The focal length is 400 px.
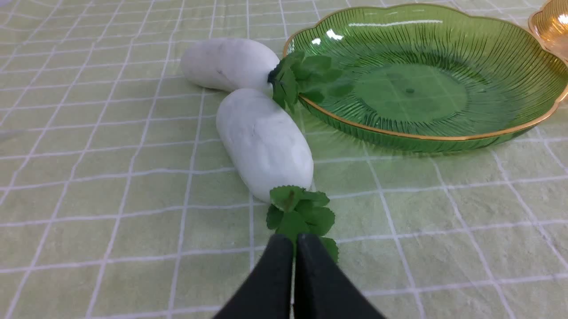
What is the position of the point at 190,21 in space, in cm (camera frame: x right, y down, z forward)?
(-12.6, -18.9, 53.2)

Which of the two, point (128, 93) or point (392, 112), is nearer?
point (392, 112)

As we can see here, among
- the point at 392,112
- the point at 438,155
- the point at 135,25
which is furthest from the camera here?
the point at 135,25

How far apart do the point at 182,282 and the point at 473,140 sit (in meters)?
0.218

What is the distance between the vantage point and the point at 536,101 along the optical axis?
33.8cm

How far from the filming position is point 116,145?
0.346 meters

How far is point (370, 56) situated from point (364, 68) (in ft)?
0.079

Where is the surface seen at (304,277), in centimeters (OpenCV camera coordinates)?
(0.4, 2.6, 9.3)

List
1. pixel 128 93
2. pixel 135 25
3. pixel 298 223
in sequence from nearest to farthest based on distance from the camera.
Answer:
pixel 298 223, pixel 128 93, pixel 135 25

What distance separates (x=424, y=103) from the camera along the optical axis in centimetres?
37.3

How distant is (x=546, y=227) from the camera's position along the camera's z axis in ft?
0.871

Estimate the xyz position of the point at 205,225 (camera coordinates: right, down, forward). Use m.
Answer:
(-0.055, 0.042, 0.277)

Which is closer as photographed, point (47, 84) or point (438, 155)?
point (438, 155)

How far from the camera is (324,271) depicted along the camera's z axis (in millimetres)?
91

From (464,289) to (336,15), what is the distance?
310 millimetres

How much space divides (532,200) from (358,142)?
13.1 cm

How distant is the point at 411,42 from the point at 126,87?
1.013 feet

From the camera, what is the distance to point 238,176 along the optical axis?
31.2cm

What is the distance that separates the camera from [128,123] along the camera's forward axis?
369mm

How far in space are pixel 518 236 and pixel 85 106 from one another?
0.383 meters

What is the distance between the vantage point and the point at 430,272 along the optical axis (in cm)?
24.4

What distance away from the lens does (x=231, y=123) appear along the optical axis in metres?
0.293

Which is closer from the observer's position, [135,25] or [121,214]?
[121,214]
